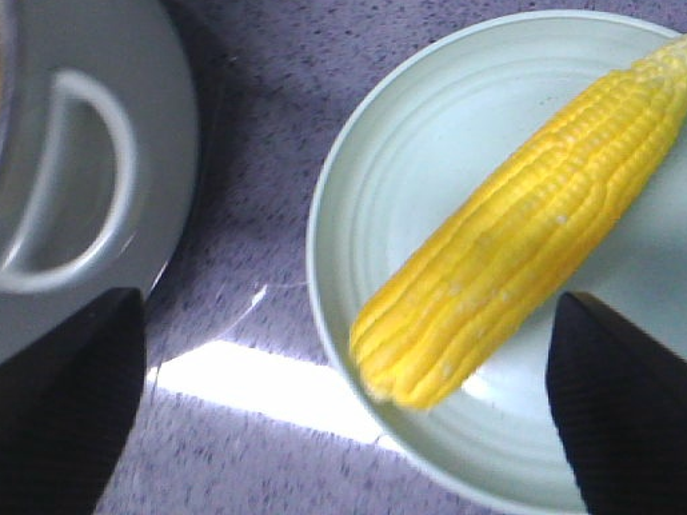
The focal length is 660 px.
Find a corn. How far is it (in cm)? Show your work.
Position in the image: (523, 231)
Endpoints: (497, 170), (585, 257)
Size in pixels = sqrt((585 - 497)**2 + (257 - 170)**2) = 124 px
Actual size ~ 4.5 cm
Depth = focal length * actual size / size in pixels = 660 * 4.5 / 124 = 24.0 cm
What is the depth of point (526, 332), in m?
0.28
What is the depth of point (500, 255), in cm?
24.0
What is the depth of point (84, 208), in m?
0.23
